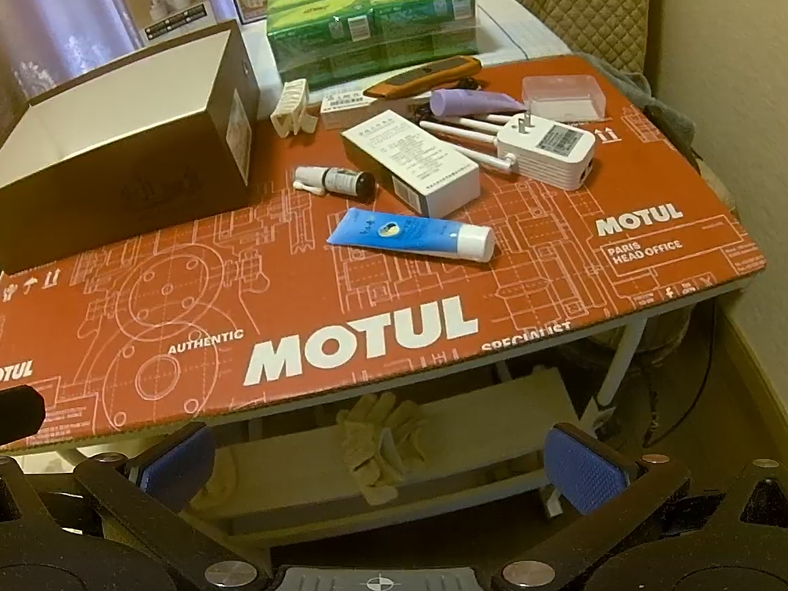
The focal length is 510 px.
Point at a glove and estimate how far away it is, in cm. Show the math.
Position in the image: (380, 440)
Edge pixels: (343, 458), (421, 437)
Size in pixels = sqrt((421 - 343)^2 + (458 - 437)^2) = 81 px
Actual size: about 11.6 cm
Distance from the camera = focal length * actual size / size in pixels = 510 * 11.6 / 81 = 73.0 cm
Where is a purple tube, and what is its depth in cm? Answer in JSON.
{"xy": [462, 103], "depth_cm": 49.3}
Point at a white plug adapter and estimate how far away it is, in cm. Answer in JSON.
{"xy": [547, 151], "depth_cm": 42.5}
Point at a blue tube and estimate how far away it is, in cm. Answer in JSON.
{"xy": [411, 233], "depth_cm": 41.8}
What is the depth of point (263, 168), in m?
0.535
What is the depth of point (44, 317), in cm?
45.6
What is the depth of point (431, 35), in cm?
58.4
